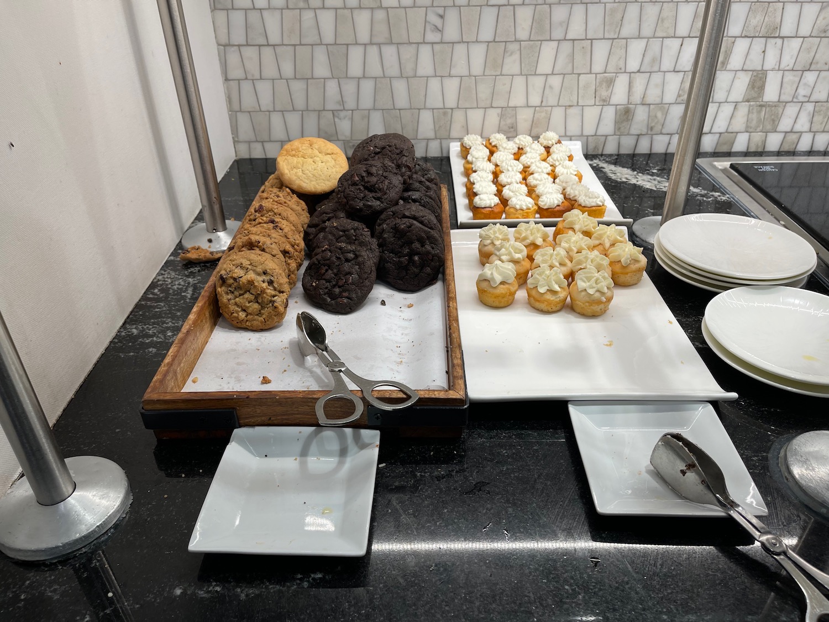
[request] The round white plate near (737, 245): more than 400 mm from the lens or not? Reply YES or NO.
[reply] YES
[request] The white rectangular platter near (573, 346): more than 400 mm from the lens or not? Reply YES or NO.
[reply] YES
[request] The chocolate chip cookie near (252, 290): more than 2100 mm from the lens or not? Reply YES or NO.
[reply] NO
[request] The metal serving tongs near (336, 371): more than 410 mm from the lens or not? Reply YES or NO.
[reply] YES
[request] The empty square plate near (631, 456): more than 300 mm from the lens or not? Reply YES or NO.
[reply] YES
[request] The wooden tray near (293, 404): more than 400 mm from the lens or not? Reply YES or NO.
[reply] YES
